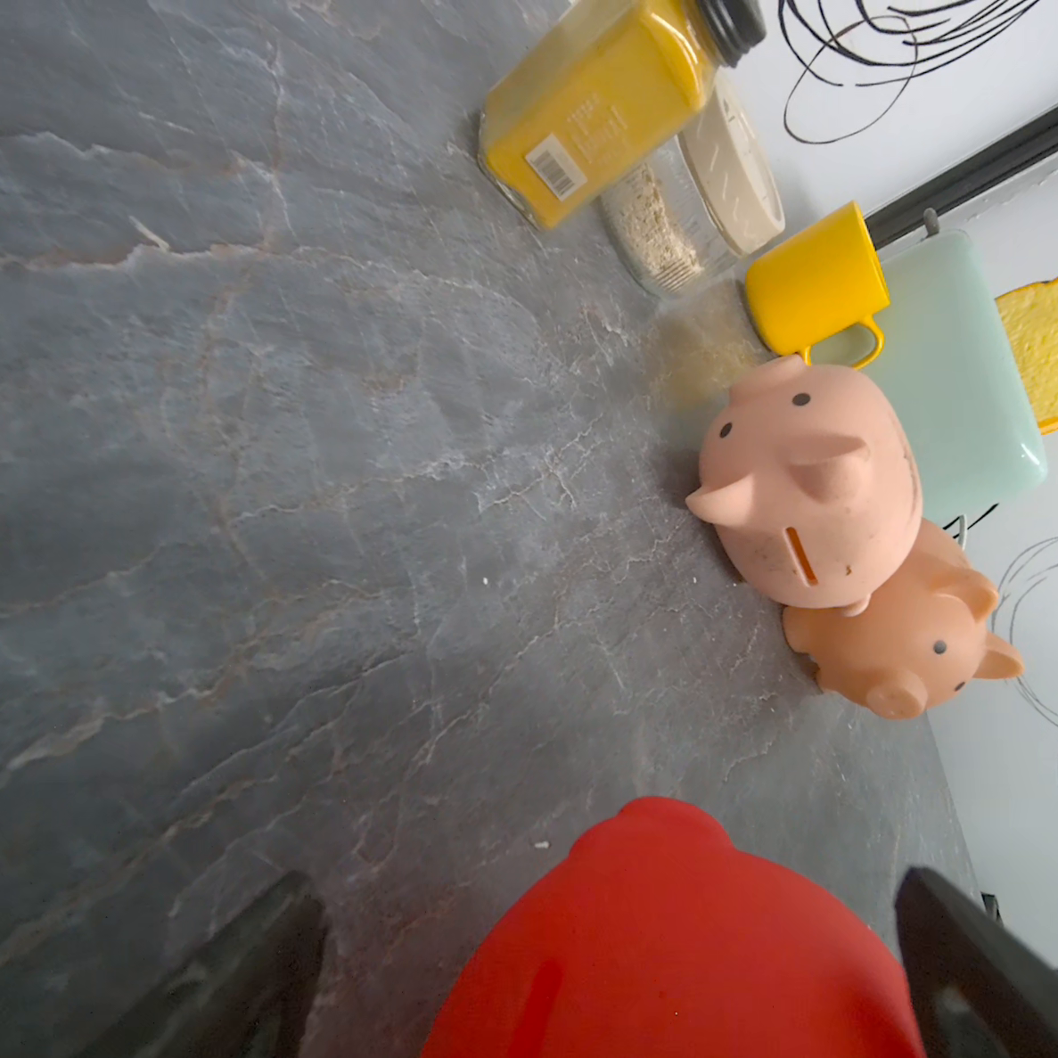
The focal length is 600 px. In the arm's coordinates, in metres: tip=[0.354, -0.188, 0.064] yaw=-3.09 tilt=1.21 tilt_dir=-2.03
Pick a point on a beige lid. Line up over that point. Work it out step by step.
Beige lid: at (719, 143)
Spot straight below the gripper: (377, 879)
Gap right in the image ≈ 0.080 m
Gap up in the image ≈ 0.280 m
Image right, in the arm's axes = (cos(yaw), sin(yaw)) = (cos(-3.09), sin(-3.09)) = (-0.999, -0.052)
Image up, in the arm's axes = (-sin(yaw), cos(yaw)) = (0.052, -0.999)
Move = gap right * image right + gap up * image up = 0.080 * (-0.999, -0.052) + 0.280 * (0.052, -0.999) = (-0.065, -0.284) m
New position = tip + move = (0.354, -0.188) + (-0.065, -0.284) = (0.289, -0.472) m
Distance to move = sqrt((-0.065)^2 + (-0.284)^2) = 0.291 m
Already lined up (within 0.02 m)? 0.291 >= 0.02, so no
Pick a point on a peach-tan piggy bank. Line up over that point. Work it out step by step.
Peach-tan piggy bank: at (808, 473)
Spot straight below the gripper: (377, 879)
Gap right in the image ≈ 0.136 m
Gap up in the image ≈ 0.140 m
Image right, in the arm's axes = (cos(yaw), sin(yaw)) = (cos(-3.09), sin(-3.09)) = (-0.999, -0.052)
Image up, in the arm's axes = (-sin(yaw), cos(yaw)) = (0.052, -0.999)
Move = gap right * image right + gap up * image up = 0.136 * (-0.999, -0.052) + 0.140 * (0.052, -0.999) = (-0.129, -0.147) m
New position = tip + move = (0.354, -0.188) + (-0.129, -0.147) = (0.225, -0.335) m
Distance to move = sqrt((-0.129)^2 + (-0.147)^2) = 0.196 m
Already lined up (within 0.02 m)? 0.196 >= 0.02, so no
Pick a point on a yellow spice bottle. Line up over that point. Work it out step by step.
Yellow spice bottle: at (606, 86)
Spot straight below the gripper: (377, 879)
Gap right in the image ≈ 0.009 m
Gap up in the image ≈ 0.229 m
Image right, in the arm's axes = (cos(yaw), sin(yaw)) = (cos(-3.09), sin(-3.09)) = (-0.999, -0.052)
Image up, in the arm's axes = (-sin(yaw), cos(yaw)) = (0.052, -0.999)
Move = gap right * image right + gap up * image up = 0.009 * (-0.999, -0.052) + 0.229 * (0.052, -0.999) = (0.003, -0.229) m
New position = tip + move = (0.354, -0.188) + (0.003, -0.229) = (0.357, -0.417) m
Distance to move = sqrt(0.003^2 + (-0.229)^2) = 0.229 m
Already lined up (within 0.02 m)? 0.229 >= 0.02, so no
